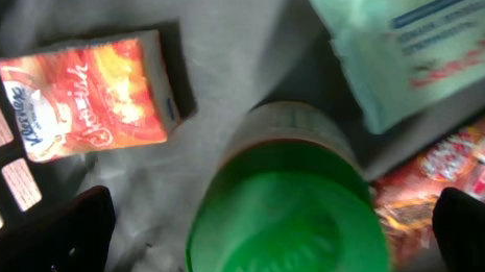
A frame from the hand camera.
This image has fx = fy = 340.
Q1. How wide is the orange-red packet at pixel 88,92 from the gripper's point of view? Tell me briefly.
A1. Probably around 2.0 in.

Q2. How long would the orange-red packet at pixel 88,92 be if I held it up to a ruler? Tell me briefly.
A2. It's 2.8 in long.

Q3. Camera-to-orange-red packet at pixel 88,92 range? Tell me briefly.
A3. About 6.1 in.

